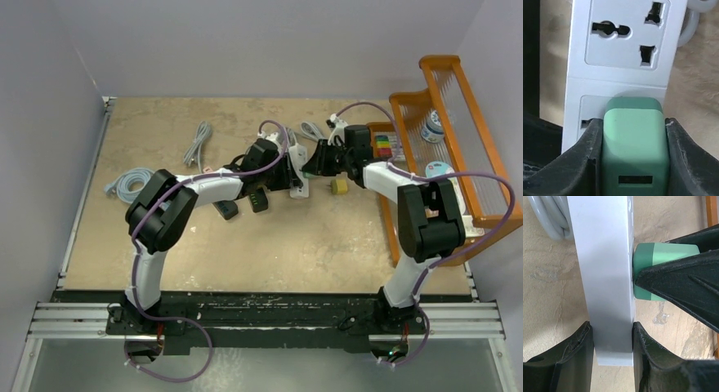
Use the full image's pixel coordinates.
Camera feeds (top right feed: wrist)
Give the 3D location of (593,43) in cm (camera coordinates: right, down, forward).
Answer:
(-1.2, -2.4, 13.8)

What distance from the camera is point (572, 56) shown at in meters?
0.140

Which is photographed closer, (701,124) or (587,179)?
(587,179)

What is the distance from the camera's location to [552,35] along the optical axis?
10.44 inches

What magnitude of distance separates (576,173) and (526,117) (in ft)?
0.358

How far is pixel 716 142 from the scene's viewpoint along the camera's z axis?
195mm

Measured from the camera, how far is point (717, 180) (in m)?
0.074

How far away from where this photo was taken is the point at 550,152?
192 millimetres

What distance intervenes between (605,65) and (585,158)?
5.7cm

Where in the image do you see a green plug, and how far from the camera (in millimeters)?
[636, 166], 109 millimeters

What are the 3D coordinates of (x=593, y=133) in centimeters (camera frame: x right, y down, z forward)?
(-1.0, 1.4, 12.0)

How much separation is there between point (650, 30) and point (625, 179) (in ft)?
0.211

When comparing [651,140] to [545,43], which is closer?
[651,140]

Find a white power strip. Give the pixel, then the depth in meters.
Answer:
(628, 37), 0.136 meters

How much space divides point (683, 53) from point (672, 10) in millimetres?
75

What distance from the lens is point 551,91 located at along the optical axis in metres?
0.269

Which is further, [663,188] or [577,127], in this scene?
[577,127]

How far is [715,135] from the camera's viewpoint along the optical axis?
0.639 feet

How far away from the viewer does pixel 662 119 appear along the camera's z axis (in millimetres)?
128
